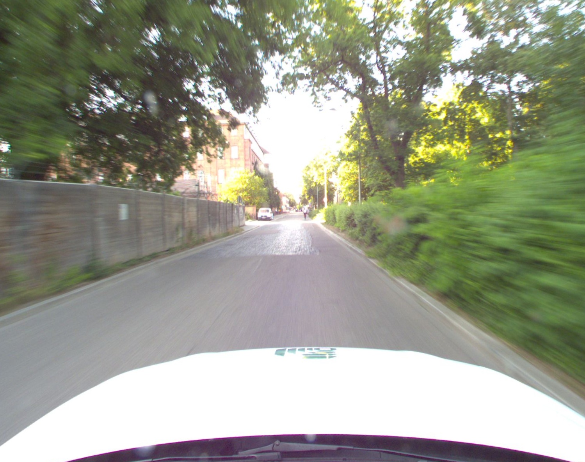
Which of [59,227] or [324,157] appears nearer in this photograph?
[59,227]

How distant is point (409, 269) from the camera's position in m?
7.72

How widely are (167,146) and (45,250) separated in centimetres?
879

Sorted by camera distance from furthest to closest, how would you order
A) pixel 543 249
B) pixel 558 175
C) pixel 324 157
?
pixel 324 157 > pixel 543 249 > pixel 558 175

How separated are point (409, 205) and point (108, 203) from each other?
297 inches

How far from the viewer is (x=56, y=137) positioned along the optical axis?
7393 millimetres

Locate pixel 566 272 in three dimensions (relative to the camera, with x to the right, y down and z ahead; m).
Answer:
(2.29, 0.34, 3.14)

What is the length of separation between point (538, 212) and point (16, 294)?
7.92 m

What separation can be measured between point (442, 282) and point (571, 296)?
6.95ft

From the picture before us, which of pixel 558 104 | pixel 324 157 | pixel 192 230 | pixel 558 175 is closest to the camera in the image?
pixel 558 175

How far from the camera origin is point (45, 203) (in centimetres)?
752

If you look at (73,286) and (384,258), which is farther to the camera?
(384,258)

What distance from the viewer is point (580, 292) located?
9.76ft

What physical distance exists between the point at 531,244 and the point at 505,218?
1.32 feet

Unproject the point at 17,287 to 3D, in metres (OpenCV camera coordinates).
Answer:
(-4.84, 0.97, 6.87)

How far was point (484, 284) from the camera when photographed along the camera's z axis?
471cm

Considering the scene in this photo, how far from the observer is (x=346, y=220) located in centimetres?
2370

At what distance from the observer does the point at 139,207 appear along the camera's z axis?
38.6 feet

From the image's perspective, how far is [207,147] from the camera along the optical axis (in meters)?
20.5

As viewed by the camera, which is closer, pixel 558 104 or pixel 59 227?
pixel 59 227

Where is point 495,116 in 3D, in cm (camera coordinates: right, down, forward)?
(1580, -878, 2843)

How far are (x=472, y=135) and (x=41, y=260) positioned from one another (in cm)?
2965

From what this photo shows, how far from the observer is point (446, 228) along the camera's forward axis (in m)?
5.26
